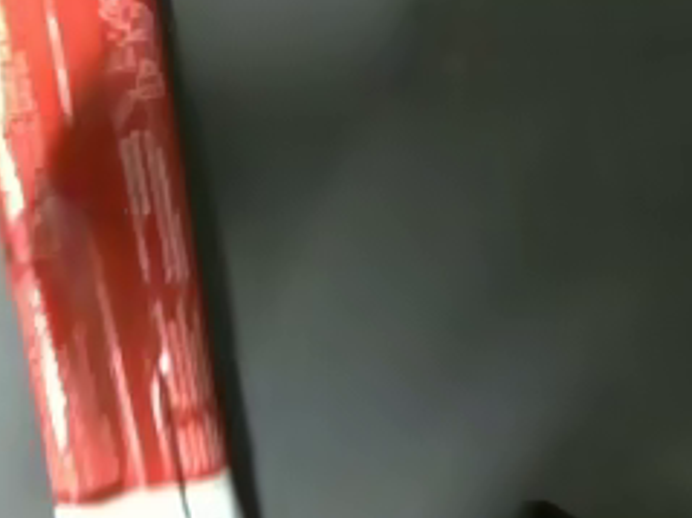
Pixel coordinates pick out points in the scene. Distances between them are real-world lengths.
How far off is point (380, 308) from point (44, 264)? No need to be exact. 6 centimeters
Tell me if point (435, 157) is beyond 7.5 centimeters from the camera. Yes or no? yes
Is point (105, 13) nearer than 8.4 centimeters to the camera or not? Yes or no? no
Give the depth of point (554, 209) relative to the camera. No need to be exact. 16 centimeters
Need to know if point (366, 348) is further from the camera than point (79, 319). Yes or no? yes
Estimate the camera's range to point (44, 264). No need to be exact. 13 centimeters
For the log: distance between point (366, 348) and point (435, 157)? No need to be exact. 3 centimeters
